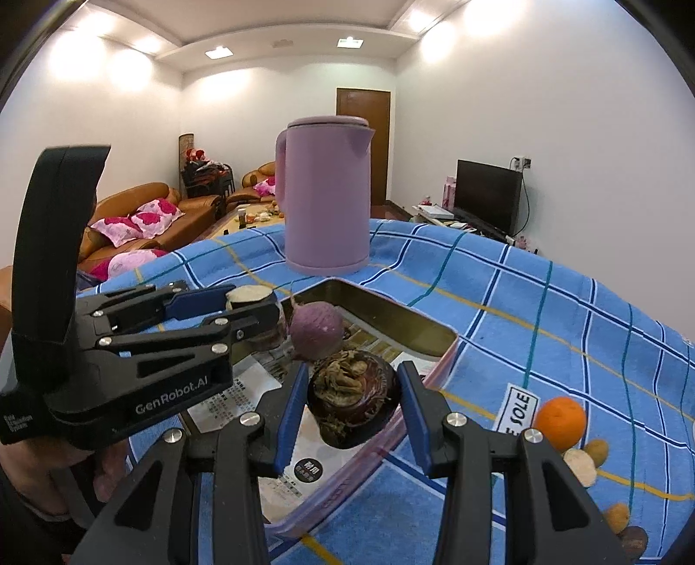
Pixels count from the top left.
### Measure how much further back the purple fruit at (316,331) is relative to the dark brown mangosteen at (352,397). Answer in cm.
approx. 11.3 centimeters

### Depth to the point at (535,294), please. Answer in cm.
approx. 30.4 centimeters

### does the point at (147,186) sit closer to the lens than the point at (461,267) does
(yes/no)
no

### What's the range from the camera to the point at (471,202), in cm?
approx. 188.2 centimeters

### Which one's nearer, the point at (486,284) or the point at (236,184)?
the point at (486,284)

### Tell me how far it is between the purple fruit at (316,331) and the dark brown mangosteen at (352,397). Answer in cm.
approx. 11.7 centimeters

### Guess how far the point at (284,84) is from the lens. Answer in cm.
approx. 315.2 centimeters

